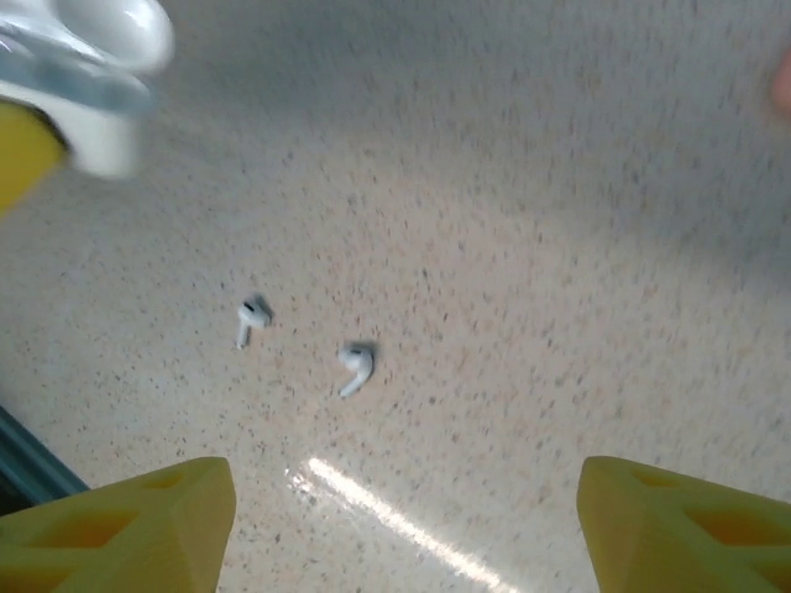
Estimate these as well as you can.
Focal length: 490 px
Measured left/right from the fingertips, the lid at <119, 33> sits 3.0 inches left.
In this image, the white earbud at <359, 357> sits on the gripper's left.
The remaining forward travel before the fingers are even with the lid at <119, 33> is 3.2 inches.
Judging by the wrist camera, the tool tip reaches alignment with the lid at <119, 33> by moving up.
